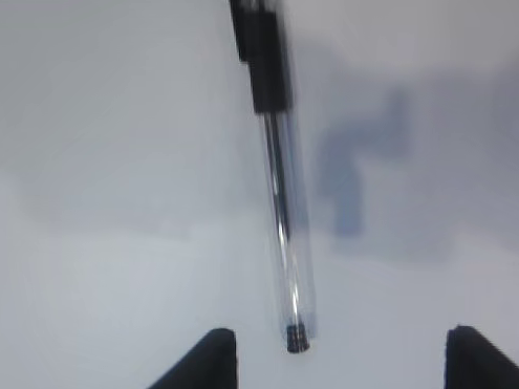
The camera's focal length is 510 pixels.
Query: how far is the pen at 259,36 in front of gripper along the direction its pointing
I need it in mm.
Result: I'd say 63 mm.
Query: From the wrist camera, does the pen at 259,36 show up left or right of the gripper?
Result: Confirmed: left.
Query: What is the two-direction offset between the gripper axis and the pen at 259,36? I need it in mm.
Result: Go 24 mm to the left and 71 mm up.
